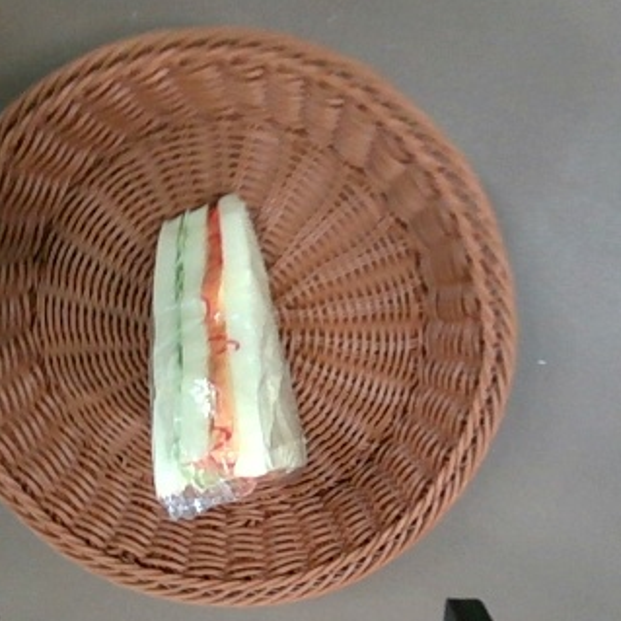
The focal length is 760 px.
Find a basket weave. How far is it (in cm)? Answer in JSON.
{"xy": [158, 123], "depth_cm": 38.6}
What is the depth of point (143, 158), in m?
0.393
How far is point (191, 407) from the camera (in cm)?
32.4
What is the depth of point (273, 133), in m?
0.384
